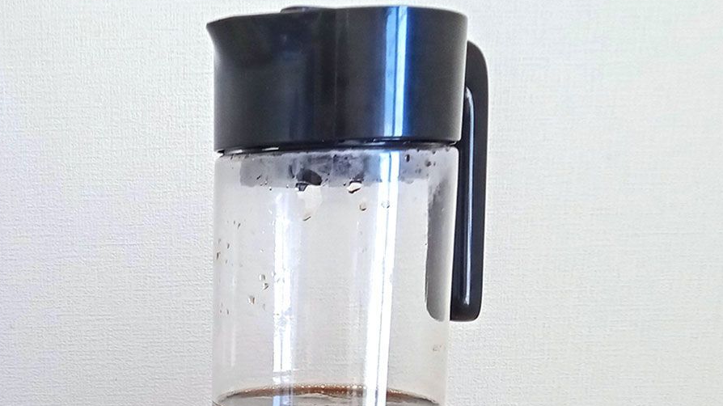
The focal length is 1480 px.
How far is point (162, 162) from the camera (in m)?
0.877
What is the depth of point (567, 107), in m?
0.893
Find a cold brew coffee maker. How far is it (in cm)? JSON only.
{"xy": [340, 322], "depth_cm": 67.5}
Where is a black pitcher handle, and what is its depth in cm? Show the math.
Pixel: (470, 193)
Endpoints: (465, 319), (475, 45)
Size in the image = √((475 - 465)² + (319 - 45)²) = 274 px
Physical size ≈ 12.7 cm
Distance = focal length · physical size / size in the image = 1480 · 12.7 / 274 = 68.6 cm
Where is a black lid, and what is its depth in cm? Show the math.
Pixel: (339, 76)
Endpoints: (217, 83), (462, 71)
Size in the image = √((462 - 217)² + (83 - 71)²) = 245 px
Physical size ≈ 10.3 cm
Distance = focal length · physical size / size in the image = 1480 · 10.3 / 245 = 62.2 cm
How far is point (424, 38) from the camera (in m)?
0.623
